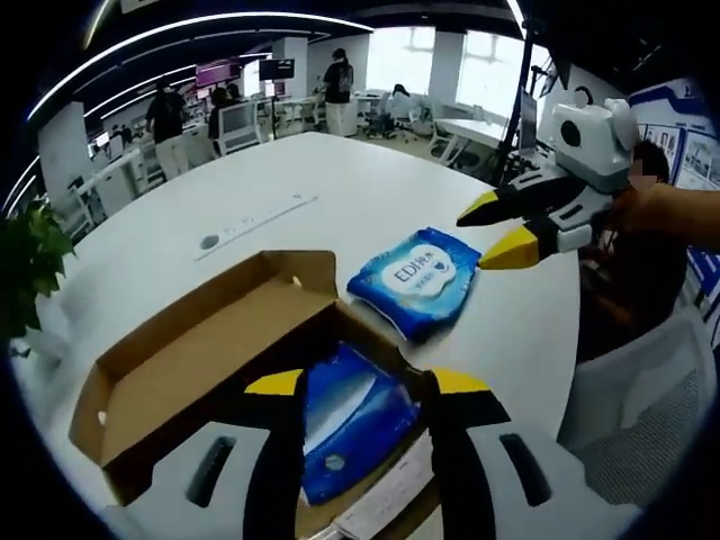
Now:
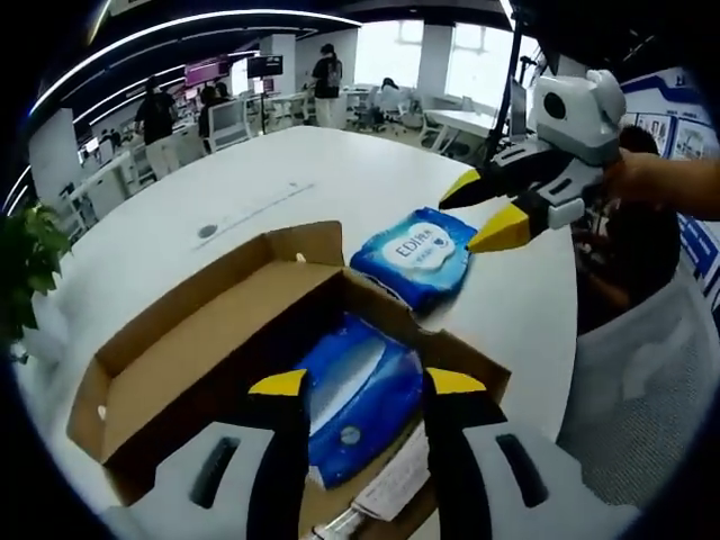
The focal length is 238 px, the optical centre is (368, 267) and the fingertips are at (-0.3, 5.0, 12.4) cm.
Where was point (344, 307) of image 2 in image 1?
[338, 338]
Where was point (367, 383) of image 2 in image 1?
[353, 415]
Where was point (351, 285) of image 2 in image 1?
[343, 317]
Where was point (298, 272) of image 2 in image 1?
[294, 296]
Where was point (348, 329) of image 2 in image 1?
[340, 358]
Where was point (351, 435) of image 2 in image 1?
[335, 463]
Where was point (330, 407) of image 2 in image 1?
[318, 433]
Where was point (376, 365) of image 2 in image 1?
[364, 397]
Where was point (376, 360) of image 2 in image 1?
[365, 392]
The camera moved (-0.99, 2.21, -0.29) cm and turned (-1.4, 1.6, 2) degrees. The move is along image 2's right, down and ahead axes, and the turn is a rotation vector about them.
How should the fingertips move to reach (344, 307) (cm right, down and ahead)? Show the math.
In image 1: (338, 338)
Lens distortion: too large to triangulate
Estimated depth ≈ 20.6 cm
Right of the camera = (x - centre x) × depth / focal length = (344 - 368) × 20.6 / 238 = -2.1 cm
Down from the camera = (y - centre y) × depth / focal length = (307 - 267) × 20.6 / 238 = 3.5 cm
Offset = (right, down, depth) - fingertips = (-2.1, 3.5, 20.6) - (-0.3, 5.0, 12.4) = (-1.8, -1.5, 8.2) cm
Between the fingers? no
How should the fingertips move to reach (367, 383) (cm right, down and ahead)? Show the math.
In image 1: (353, 415)
Lens distortion: too large to triangulate
Estimated depth ≈ 15.5 cm
Right of the camera ≈ -0.1 cm
Down from the camera ≈ 8.2 cm
Offset = (right, down, depth) - fingertips = (-0.1, 8.2, 15.5) - (-0.3, 5.0, 12.4) = (0.2, 3.2, 3.1) cm
Between the fingers? no
